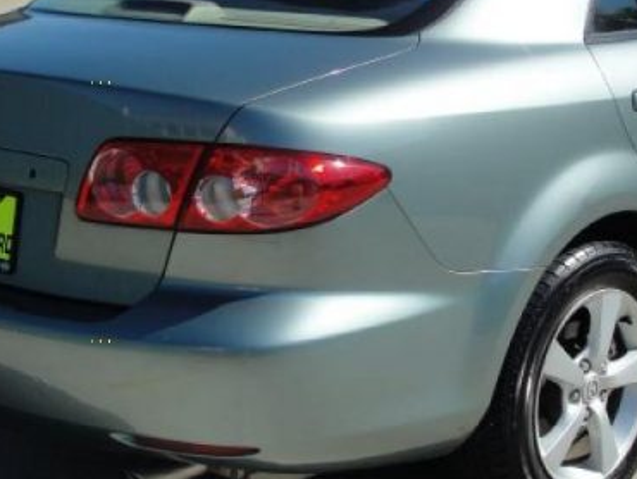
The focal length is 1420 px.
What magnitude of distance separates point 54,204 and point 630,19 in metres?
1.54

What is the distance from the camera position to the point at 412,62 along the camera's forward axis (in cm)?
310

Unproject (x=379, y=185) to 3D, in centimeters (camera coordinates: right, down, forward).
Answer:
(13, -11, 291)

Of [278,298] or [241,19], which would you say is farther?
[241,19]

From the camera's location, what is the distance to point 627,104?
3441 mm

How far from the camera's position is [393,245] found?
293 centimetres

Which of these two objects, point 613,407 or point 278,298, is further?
point 613,407

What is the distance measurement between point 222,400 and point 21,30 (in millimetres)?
1229

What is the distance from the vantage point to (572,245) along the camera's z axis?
3.37 meters

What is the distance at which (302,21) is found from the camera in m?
3.38

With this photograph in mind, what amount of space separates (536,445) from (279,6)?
125 centimetres

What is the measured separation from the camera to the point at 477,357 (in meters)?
3.09

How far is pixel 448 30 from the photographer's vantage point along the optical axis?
3224 millimetres

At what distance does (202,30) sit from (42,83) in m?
0.44

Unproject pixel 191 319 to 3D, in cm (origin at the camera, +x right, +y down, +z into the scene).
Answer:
(-25, 16, 286)

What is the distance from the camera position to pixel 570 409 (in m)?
3.44

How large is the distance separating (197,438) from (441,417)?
0.54 m

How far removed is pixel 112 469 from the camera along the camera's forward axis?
13.1 ft

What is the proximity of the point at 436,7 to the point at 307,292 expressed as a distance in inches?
32.8

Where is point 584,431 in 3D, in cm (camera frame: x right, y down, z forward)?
(67, 48, 352)

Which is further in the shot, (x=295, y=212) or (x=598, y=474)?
(x=598, y=474)
